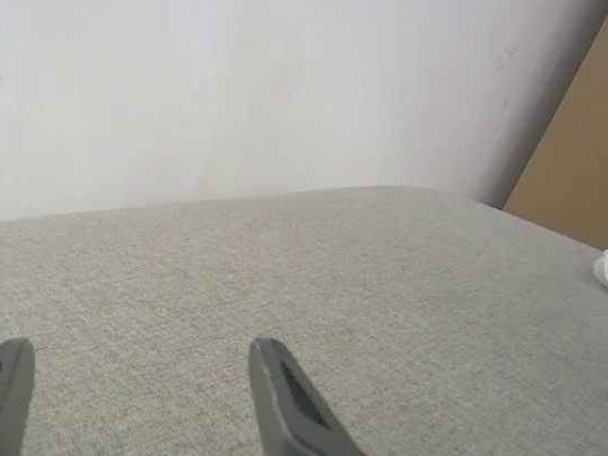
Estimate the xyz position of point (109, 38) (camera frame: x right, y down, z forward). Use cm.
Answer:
(-14.9, -14.8, 41.4)

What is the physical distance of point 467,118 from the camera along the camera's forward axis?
90.1 cm

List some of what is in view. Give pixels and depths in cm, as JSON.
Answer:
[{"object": "white wall", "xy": [7, 58], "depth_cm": 35.8}]

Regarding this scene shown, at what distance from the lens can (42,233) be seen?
243 millimetres

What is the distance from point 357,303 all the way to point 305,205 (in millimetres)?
125

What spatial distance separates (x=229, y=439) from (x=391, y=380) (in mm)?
71

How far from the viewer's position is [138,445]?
0.137 meters

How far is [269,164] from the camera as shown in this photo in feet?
2.047

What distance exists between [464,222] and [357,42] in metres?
0.312

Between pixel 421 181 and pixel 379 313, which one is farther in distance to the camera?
pixel 421 181

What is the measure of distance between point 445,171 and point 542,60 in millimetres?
238

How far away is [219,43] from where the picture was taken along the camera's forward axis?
49.8cm

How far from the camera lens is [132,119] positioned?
463mm

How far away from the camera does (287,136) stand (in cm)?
62.5

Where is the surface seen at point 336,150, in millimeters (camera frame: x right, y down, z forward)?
(35, -92, 703)

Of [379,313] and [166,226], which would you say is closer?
[379,313]

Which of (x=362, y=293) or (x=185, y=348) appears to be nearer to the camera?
(x=185, y=348)

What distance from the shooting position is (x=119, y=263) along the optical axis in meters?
0.229
